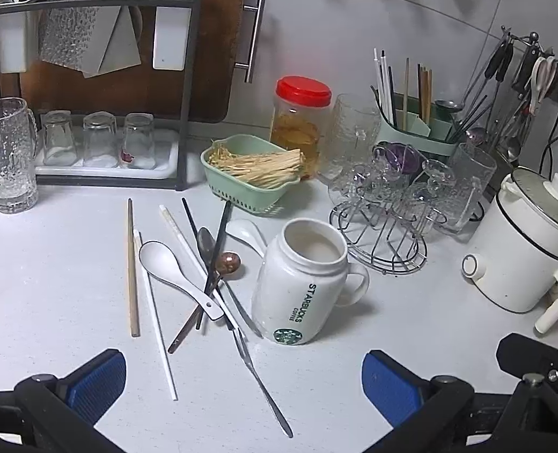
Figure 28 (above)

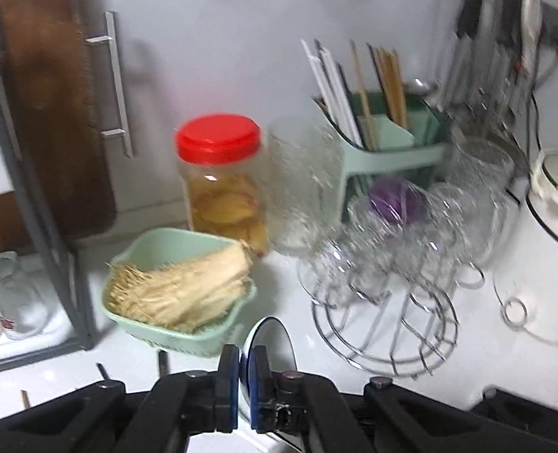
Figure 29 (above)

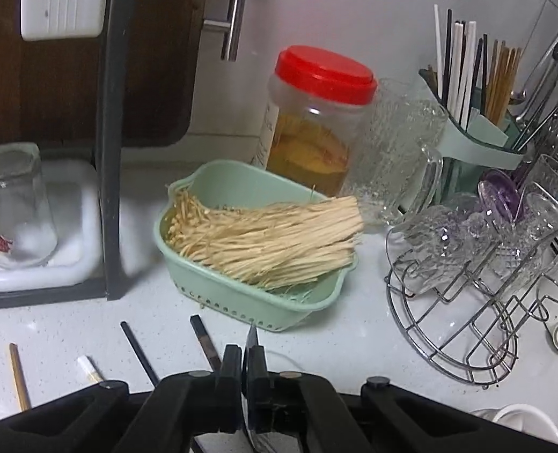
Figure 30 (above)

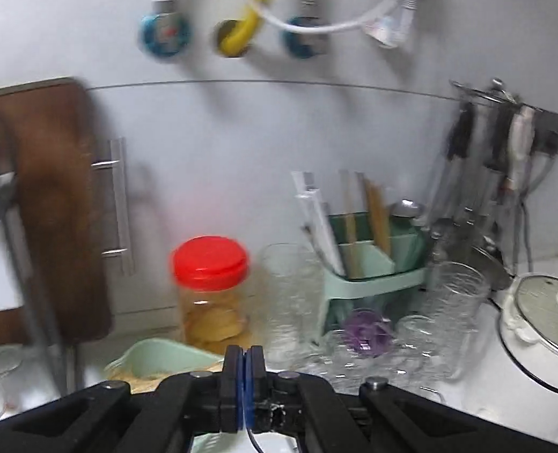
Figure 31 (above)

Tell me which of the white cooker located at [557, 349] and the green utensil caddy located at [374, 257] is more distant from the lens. The green utensil caddy.
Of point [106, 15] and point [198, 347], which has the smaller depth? Point [106, 15].
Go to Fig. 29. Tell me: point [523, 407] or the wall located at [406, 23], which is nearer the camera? Point [523, 407].
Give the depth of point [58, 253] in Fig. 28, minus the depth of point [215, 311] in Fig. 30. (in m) 0.169 m.
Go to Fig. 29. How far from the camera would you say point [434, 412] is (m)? 0.078 m.
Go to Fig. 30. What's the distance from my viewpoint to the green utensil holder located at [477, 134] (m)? 0.453 m.
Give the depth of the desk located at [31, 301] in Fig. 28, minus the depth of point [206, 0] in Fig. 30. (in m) 0.126 m.
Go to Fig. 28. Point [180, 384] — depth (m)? 0.395 m.
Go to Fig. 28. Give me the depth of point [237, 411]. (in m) 0.385 m.
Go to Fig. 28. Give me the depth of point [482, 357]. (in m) 0.518 m.
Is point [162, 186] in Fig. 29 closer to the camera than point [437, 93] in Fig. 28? Yes.
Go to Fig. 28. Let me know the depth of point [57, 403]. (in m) 0.073 m.
